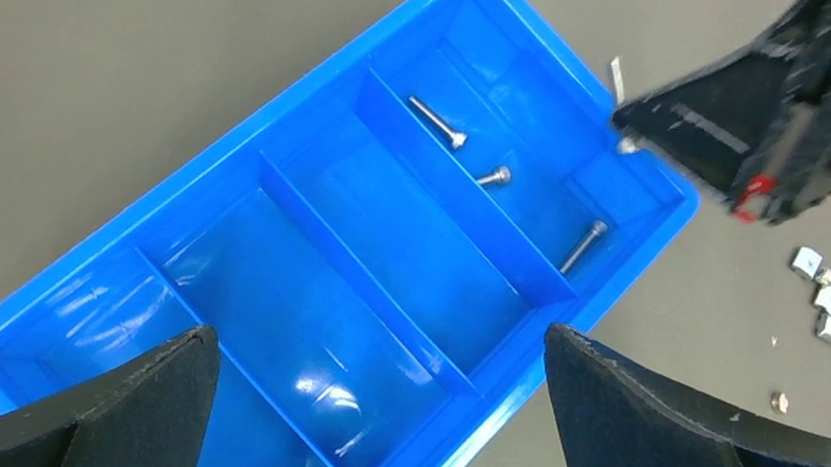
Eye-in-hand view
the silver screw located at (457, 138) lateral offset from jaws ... right: 52mm
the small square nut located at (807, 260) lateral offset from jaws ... right: 325mm
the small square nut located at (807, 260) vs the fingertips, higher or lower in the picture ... higher
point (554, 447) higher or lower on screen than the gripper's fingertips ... lower
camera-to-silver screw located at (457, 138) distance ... 382mm
